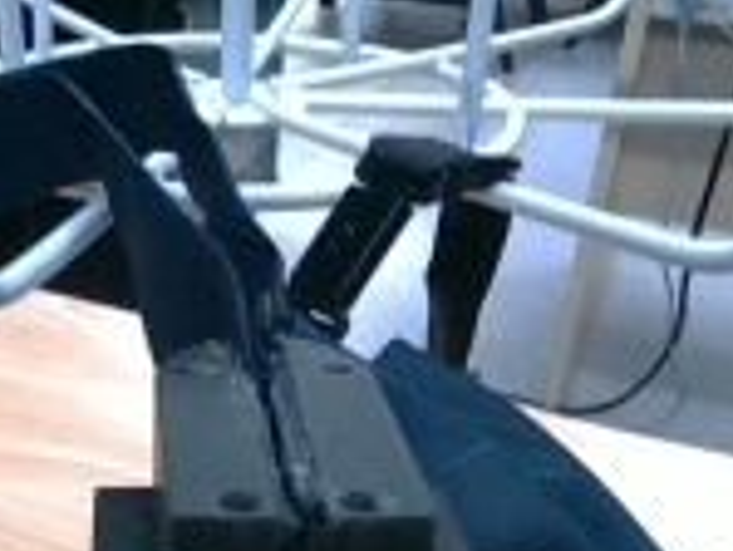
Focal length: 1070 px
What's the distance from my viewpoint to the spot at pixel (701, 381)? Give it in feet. 6.0 feet
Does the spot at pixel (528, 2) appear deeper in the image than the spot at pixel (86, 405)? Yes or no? yes
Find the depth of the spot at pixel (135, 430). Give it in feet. 1.4 feet
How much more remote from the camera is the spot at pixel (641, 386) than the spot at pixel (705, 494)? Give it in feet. 4.3 feet
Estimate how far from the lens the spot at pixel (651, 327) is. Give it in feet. 6.0 feet
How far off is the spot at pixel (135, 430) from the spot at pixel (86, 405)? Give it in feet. 0.1 feet
